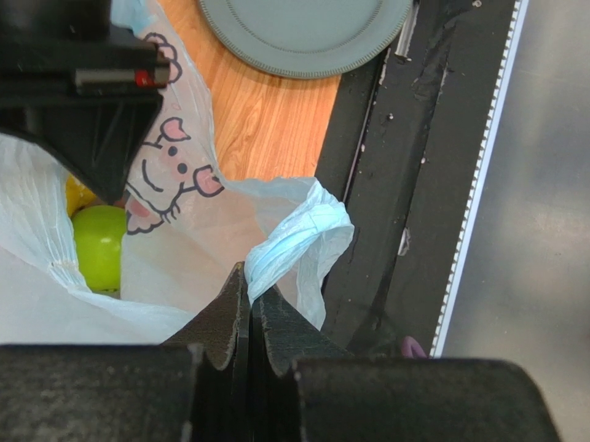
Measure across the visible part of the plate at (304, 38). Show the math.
True size ≈ 17.0 cm
Opposite edges: (219, 39), (393, 39)
Size in the image = 393 - 219 = 174 px
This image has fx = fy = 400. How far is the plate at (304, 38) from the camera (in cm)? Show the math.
Distance from the camera = focal length × true size / size in the image = 400 × 17.0 / 174 = 39.1 cm
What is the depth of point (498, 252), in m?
0.397
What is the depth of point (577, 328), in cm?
39.4
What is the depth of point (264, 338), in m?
0.084
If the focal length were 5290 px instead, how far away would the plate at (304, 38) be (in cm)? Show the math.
Distance from the camera = focal length × true size / size in the image = 5290 × 17.0 / 174 = 516.8 cm
